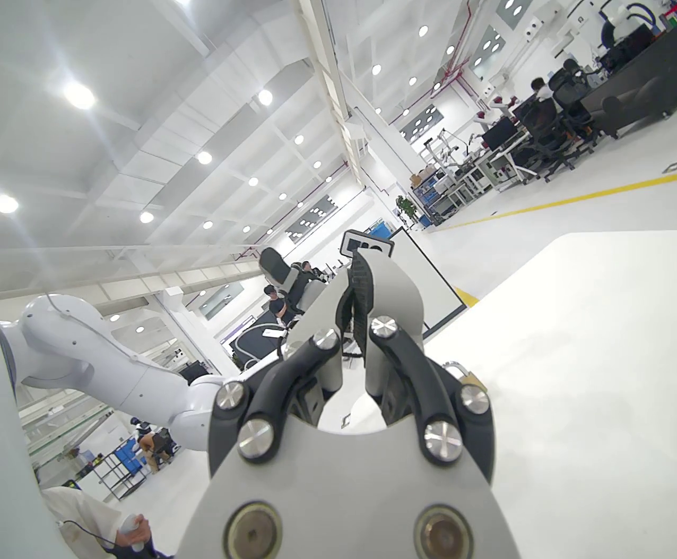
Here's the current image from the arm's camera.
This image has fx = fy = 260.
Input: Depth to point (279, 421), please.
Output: roughly 0.06 m
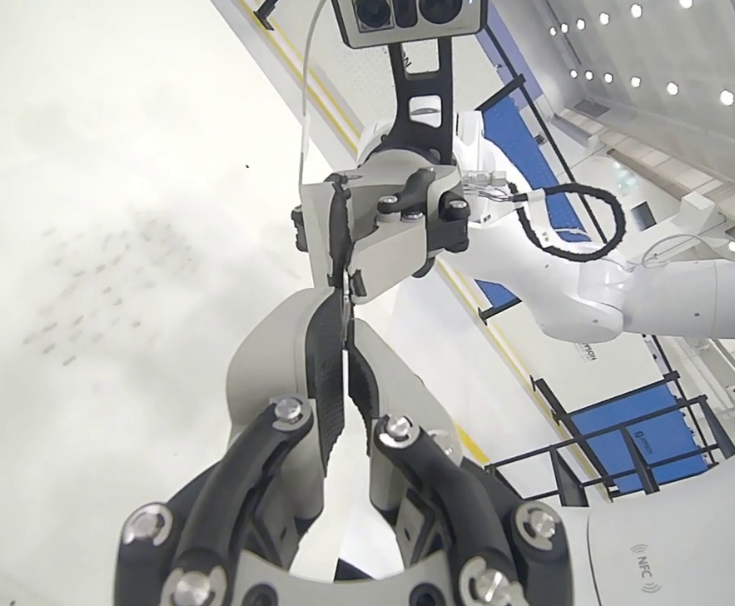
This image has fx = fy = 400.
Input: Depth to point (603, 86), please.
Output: roughly 5.72 m
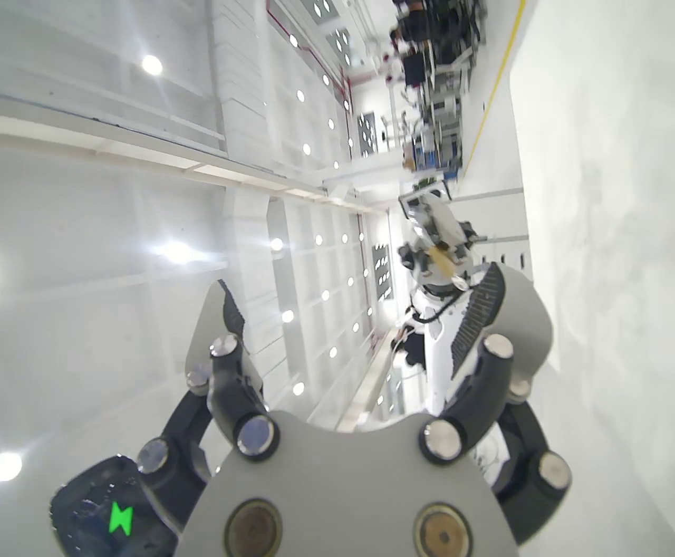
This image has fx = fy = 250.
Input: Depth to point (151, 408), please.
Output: roughly 2.75 m
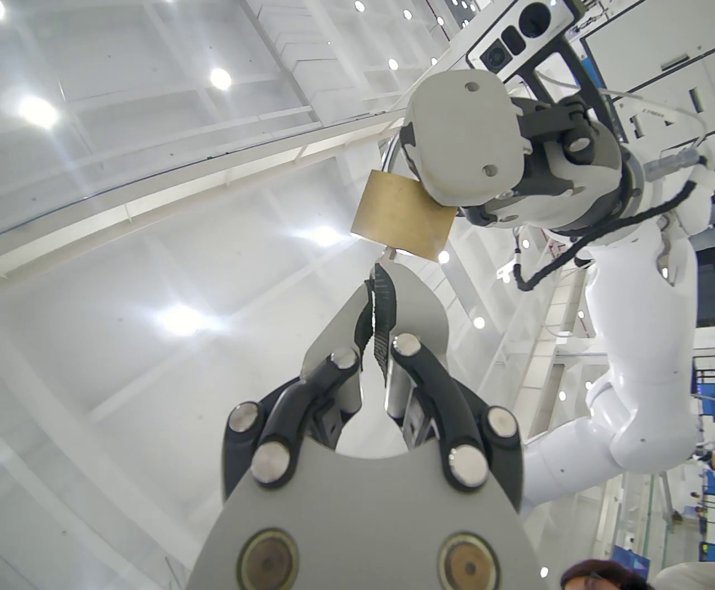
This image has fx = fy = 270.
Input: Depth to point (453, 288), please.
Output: roughly 4.29 m
